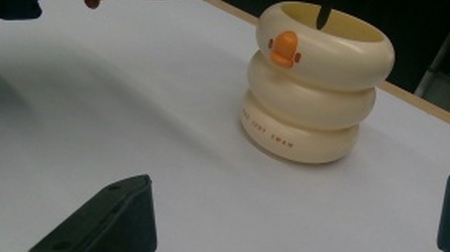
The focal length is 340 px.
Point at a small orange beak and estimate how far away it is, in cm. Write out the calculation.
Location: (284, 46)
Opposite edges: (283, 33), (287, 68)
Apparent span = √((287 - 283)² + (68 - 33)²) = 35 px
Physical span ≈ 2.1 cm
Distance from the camera = focal length × physical span / apparent span = 340 × 2.1 / 35 = 20.4 cm
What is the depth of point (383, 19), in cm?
160.4
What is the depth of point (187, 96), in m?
0.313
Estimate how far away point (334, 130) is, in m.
0.254
